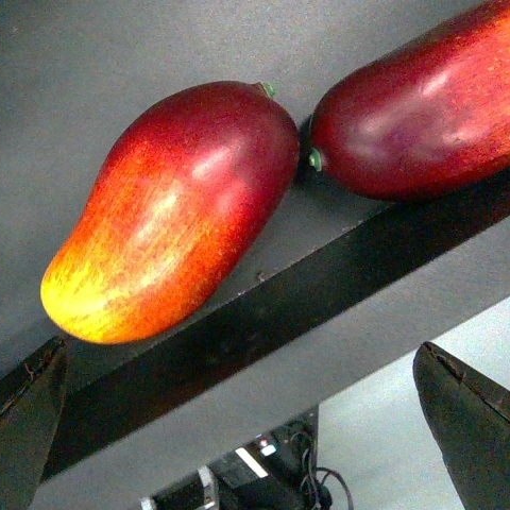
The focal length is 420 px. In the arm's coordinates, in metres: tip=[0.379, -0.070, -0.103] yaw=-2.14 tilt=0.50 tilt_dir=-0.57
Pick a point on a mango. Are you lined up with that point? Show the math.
Mango: pixel (174, 213)
Going straight down, the gripper lands at: (220, 301)
Offset right in the picture: about -0.018 m
Offset up in the picture: about 0.036 m
Picture right, in the arm's axes = (cos(yaw), sin(yaw)) = (cos(-2.14), sin(-2.14)) = (-0.539, -0.842)
Picture up, in the arm's axes = (-sin(yaw), cos(yaw)) = (0.842, -0.539)
Move = offset right * picture right + offset up * picture up = -0.018 * (-0.539, -0.842) + 0.036 * (0.842, -0.539) = (0.040, -0.004) m
New position = tip + move = (0.379, -0.070) + (0.040, -0.004) = (0.419, -0.074) m
Distance to move = sqrt(0.040^2 + (-0.004)^2) = 0.040 m
Lined up (within 0.02 m)? 0.040 >= 0.02, so no
